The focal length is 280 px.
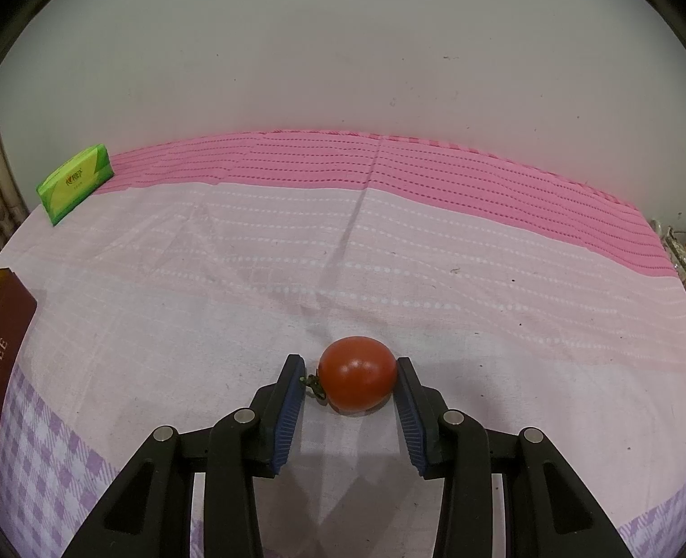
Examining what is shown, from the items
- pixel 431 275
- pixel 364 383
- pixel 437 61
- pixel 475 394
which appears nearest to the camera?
pixel 364 383

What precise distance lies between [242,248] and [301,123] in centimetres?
24.0

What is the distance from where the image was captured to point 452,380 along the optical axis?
0.12 metres

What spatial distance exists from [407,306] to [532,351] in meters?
0.08

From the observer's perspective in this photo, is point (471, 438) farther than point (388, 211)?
No

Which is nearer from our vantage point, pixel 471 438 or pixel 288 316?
pixel 471 438

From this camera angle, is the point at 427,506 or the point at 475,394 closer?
the point at 427,506

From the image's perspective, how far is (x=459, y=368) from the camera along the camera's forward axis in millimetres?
122

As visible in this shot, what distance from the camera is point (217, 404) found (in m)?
0.11

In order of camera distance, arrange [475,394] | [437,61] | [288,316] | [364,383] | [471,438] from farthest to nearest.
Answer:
[437,61], [288,316], [475,394], [364,383], [471,438]

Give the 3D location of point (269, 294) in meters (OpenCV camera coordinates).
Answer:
(-0.041, 0.009, 0.154)

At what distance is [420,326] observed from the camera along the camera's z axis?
139mm

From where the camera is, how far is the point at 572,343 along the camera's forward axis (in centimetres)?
12.9

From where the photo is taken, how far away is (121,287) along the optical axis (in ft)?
0.51

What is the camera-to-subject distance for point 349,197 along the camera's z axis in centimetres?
22.0

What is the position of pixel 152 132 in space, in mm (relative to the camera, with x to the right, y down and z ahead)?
(-332, -260, 352)

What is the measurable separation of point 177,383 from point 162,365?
0.051 ft

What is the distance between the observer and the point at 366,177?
24.4cm

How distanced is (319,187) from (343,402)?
186 mm

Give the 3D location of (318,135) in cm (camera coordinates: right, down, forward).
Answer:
(-3.2, -18.2, 31.8)

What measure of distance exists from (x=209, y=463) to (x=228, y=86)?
42.0cm

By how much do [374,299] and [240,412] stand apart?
3.75 inches

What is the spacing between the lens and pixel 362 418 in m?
0.11
